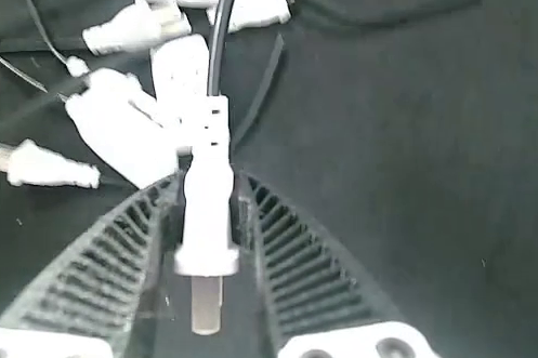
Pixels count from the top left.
width of the chunky white plastic connector @ (x=141, y=26) in centimetres? Return JSON.
Answer: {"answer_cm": 2.3}
Estimate the physical length of the chunky white plastic connector @ (x=141, y=26) from the picture. In centimetres, please. Return JSON.
Answer: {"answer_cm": 5.1}
how far away is the chunky white plastic connector @ (x=141, y=26) from the camera in this shot
In centimetres, please. Return JSON.
Answer: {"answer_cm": 24.6}
